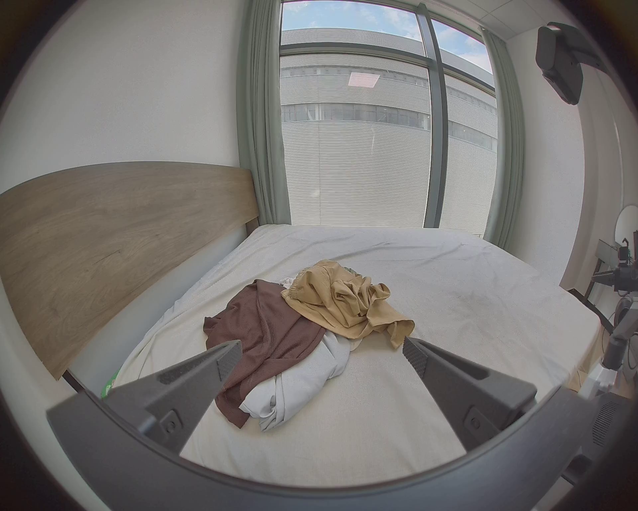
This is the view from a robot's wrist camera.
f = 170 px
Input: Kindly provide the distance between the spot at (x=366, y=368) and the spot at (x=182, y=326).
(A) 699 millimeters (B) 982 millimeters (C) 497 millimeters
Output: (C) 497 millimeters
Input: depth of the spot at (x=205, y=279)
(A) 630 millimeters (B) 2199 millimeters (C) 337 millimeters (D) 1177 millimeters
Output: (A) 630 millimeters
Input: distance camera the spot at (x=368, y=175)
(A) 2679 millimeters (B) 363 millimeters (C) 1376 millimeters (D) 707 millimeters
Output: (C) 1376 millimeters
Input: How much distance separates the camera from the spot at (x=366, y=368)?
(A) 325 millimeters (B) 156 millimeters (C) 1416 millimeters (D) 678 millimeters
Output: (A) 325 millimeters
Input: Need depth of the spot at (x=169, y=161) from the camera.
(A) 64 millimeters (B) 254 millimeters (C) 128 millimeters (D) 507 millimeters
Output: (D) 507 millimeters
Input: How far into the scene is the spot at (x=182, y=326), counting from the camera?
(A) 632 millimeters (B) 391 millimeters
Output: (B) 391 millimeters
Input: Depth to the spot at (x=465, y=227), please.
(A) 676 millimeters (B) 1424 millimeters
Output: (B) 1424 millimeters
